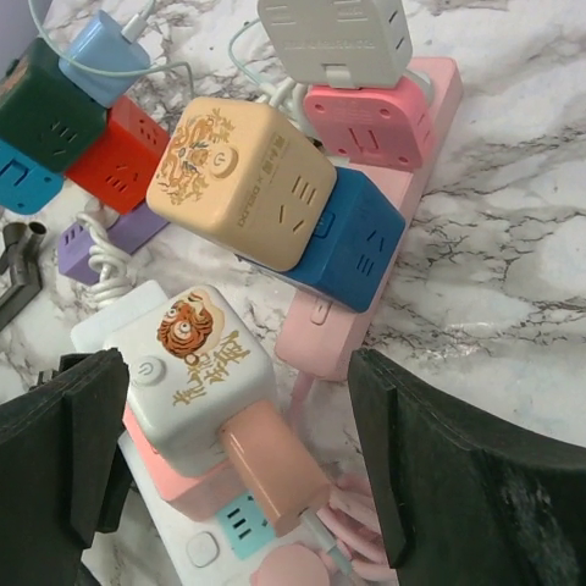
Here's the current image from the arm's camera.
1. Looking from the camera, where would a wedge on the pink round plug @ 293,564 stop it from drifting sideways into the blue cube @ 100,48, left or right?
left
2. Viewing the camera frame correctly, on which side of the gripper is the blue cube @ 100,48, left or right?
left
